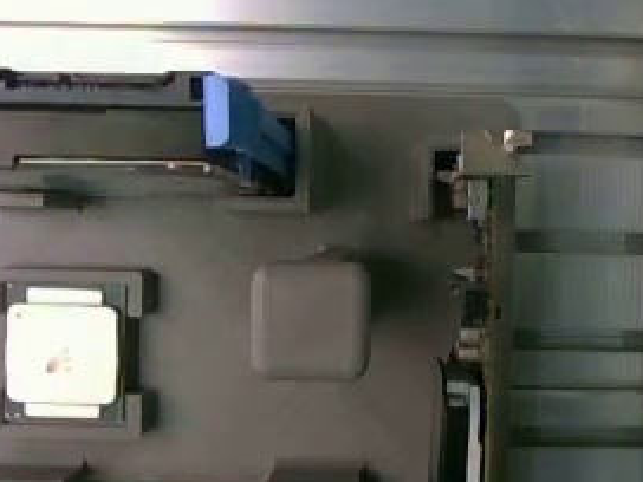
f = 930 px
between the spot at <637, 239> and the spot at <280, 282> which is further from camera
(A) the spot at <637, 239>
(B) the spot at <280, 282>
(A)
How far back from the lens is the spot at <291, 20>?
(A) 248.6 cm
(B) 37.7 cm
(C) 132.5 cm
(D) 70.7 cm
(B)
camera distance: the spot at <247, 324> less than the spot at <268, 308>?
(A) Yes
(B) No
(B)
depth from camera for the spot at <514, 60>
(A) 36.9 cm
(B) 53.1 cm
(A)
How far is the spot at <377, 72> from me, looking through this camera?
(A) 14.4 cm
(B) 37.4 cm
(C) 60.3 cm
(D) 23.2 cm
(B)
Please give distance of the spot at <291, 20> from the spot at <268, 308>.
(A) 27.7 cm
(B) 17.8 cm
(B)
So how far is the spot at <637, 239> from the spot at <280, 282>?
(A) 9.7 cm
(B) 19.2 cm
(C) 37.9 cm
(B)
